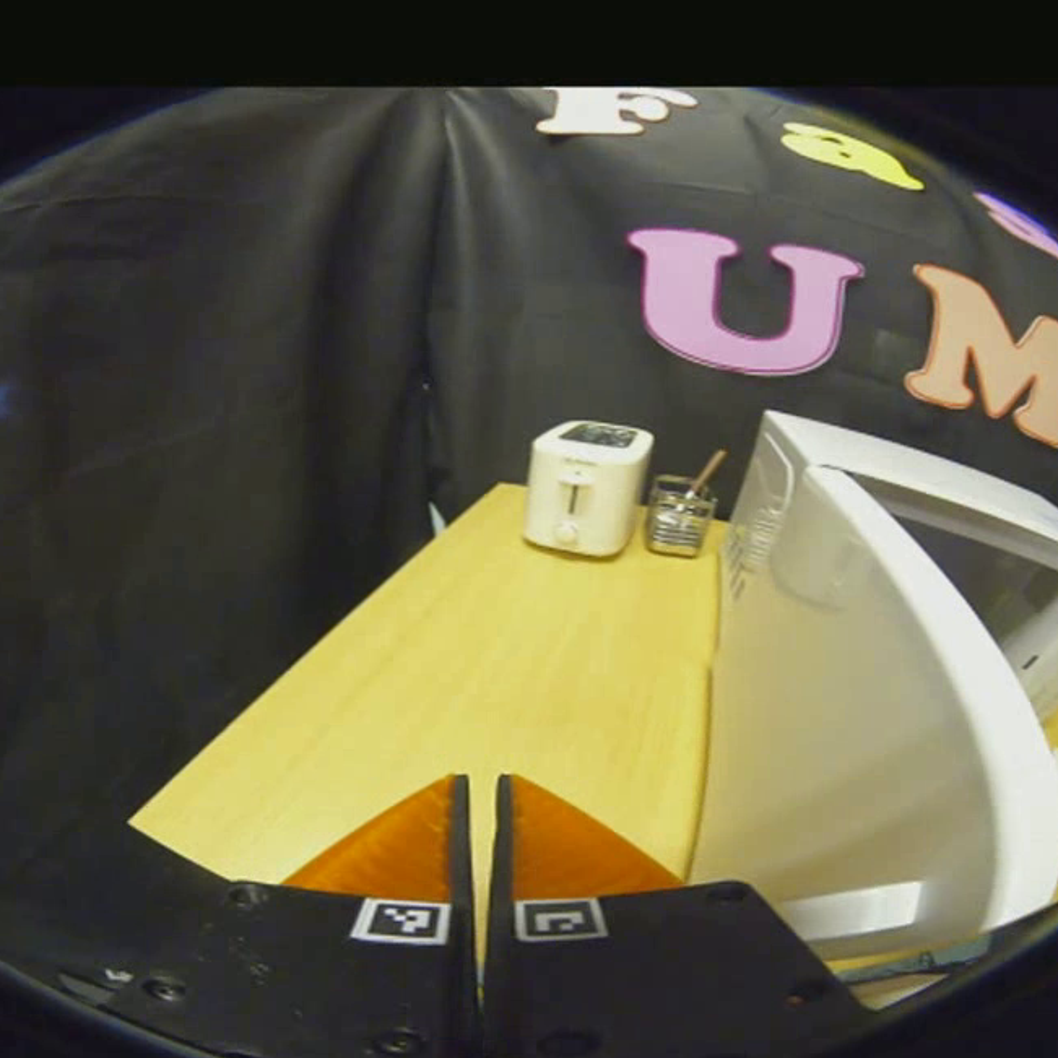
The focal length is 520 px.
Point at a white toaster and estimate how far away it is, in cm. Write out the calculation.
Location: (585, 488)
Edges: (528, 479), (639, 497)
Span in pixels = √((639 − 528)² + (497 − 479)²) = 112 px
Actual span ≈ 13.3 cm
Depth = focal length × actual span / span in pixels = 520 × 13.3 / 112 = 61.8 cm
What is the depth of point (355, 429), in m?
0.696
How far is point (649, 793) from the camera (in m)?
0.338
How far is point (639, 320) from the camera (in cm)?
63.3
